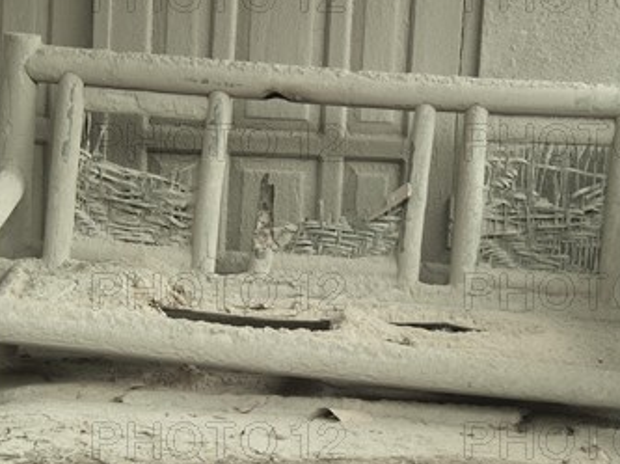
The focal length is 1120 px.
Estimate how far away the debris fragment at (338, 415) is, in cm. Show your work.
Endpoints: (312, 413), (371, 420)
Physical span ≈ 22.4 cm
Span in pixels = √((371 - 312)² + (420 - 413)²) = 59 px
Distance from the camera = focal length · physical span / span in pixels = 1120 · 22.4 / 59 = 425.2 cm
